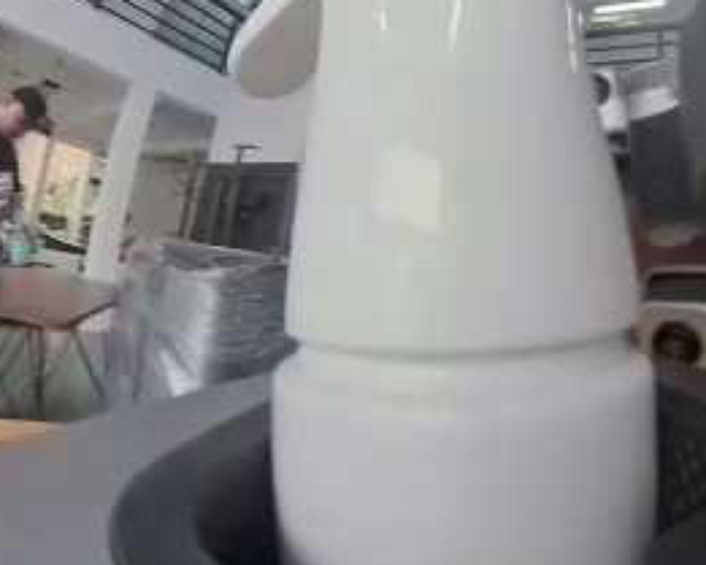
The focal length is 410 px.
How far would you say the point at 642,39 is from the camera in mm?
3509

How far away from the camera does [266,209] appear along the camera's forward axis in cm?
352.9

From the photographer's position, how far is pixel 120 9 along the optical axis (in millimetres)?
3850

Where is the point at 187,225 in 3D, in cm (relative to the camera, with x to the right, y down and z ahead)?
(-162.1, -49.3, 404.4)

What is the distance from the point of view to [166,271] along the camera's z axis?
5.335 feet

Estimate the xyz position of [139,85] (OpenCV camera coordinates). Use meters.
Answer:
(-2.504, -2.019, 4.155)

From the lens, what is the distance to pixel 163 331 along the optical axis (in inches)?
62.97

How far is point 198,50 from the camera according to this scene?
473.5 centimetres

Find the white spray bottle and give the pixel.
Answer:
(455,401)

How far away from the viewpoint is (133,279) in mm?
1760

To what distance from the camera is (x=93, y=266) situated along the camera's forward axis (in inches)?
171.94
